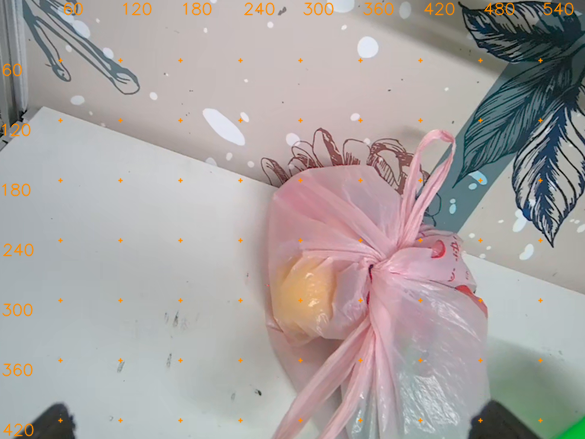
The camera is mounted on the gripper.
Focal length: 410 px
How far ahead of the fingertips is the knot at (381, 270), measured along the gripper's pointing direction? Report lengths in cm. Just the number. 23.5
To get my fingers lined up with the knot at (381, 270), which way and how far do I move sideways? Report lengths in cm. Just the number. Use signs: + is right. 10.2
